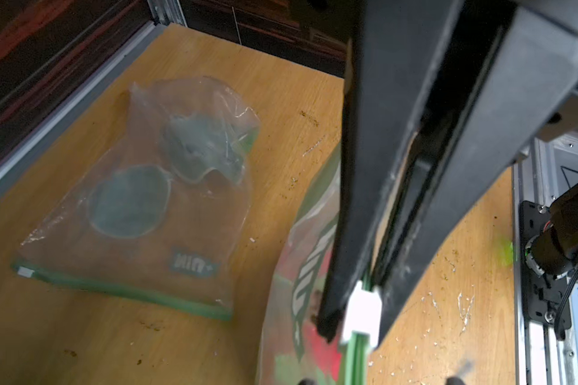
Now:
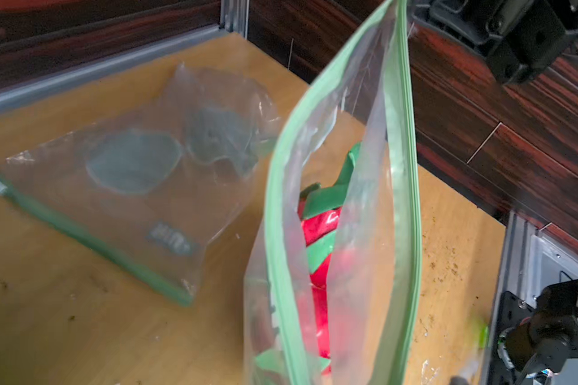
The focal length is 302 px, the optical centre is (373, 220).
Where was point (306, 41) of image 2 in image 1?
[247, 4]
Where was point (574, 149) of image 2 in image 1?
hidden
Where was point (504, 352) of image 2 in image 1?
[533, 262]
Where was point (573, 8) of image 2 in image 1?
moved
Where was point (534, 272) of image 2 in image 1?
[548, 171]
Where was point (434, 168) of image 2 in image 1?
hidden
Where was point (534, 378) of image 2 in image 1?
[566, 276]
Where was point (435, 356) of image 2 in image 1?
[467, 287]
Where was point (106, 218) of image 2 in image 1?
[130, 266]
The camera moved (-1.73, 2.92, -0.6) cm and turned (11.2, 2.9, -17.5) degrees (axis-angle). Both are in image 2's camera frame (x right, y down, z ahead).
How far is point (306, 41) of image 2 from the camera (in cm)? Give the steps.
Match in image 1: (247, 4)
Lens distortion: small, but non-square pixels can throw off triangulation
Depth ≈ 63.4 cm
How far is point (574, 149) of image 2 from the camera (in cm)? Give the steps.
Match in image 1: hidden, so can't triangulate
Depth ≈ 55.4 cm
